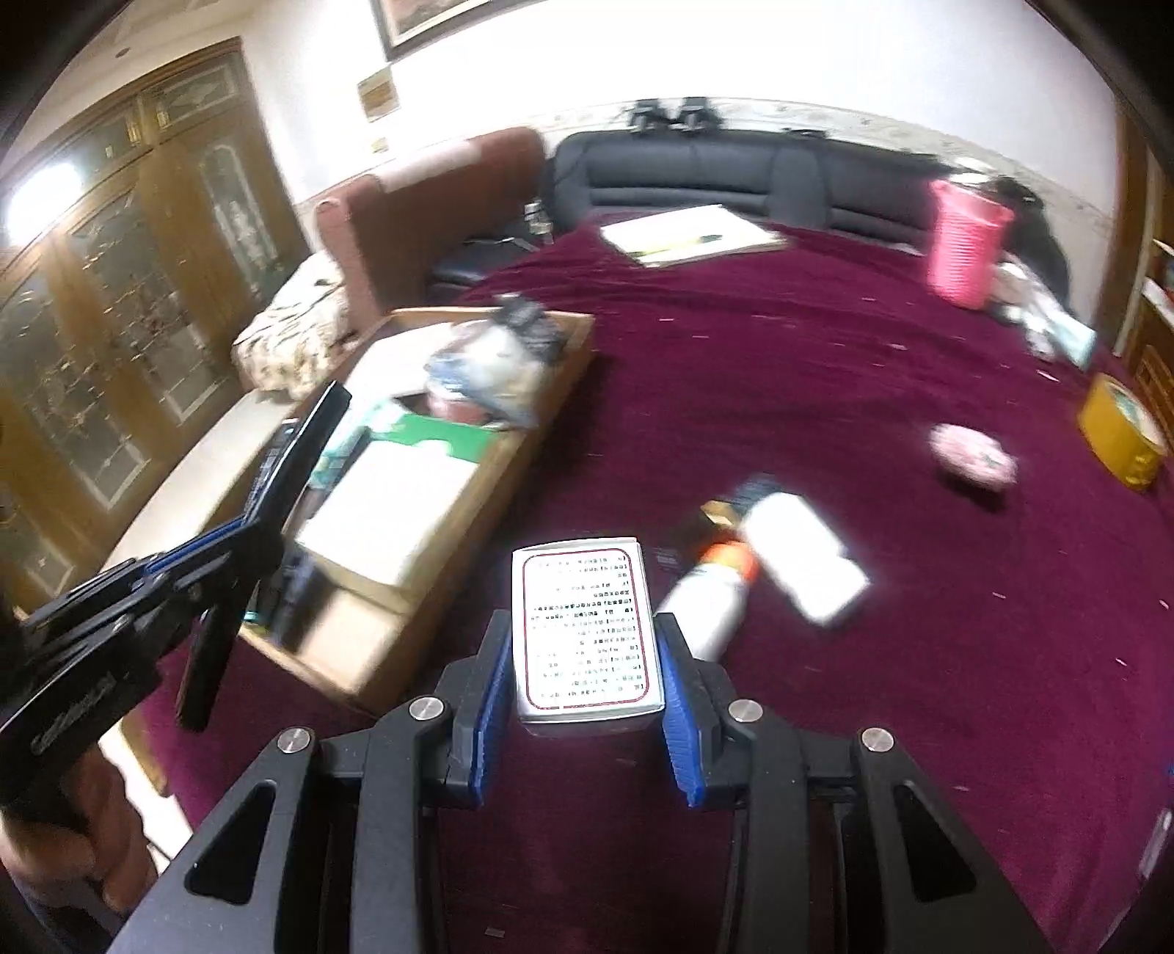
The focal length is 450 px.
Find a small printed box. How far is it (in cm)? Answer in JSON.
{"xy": [582, 630], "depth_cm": 10.4}
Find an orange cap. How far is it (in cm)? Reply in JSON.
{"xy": [733, 561], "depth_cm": 19.5}
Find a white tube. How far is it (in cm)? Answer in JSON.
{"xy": [803, 553], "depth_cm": 18.0}
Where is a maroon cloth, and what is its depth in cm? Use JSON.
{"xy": [880, 382], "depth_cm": 28.3}
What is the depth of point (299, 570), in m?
0.23
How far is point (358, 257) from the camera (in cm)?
106.6
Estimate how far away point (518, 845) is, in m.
0.14
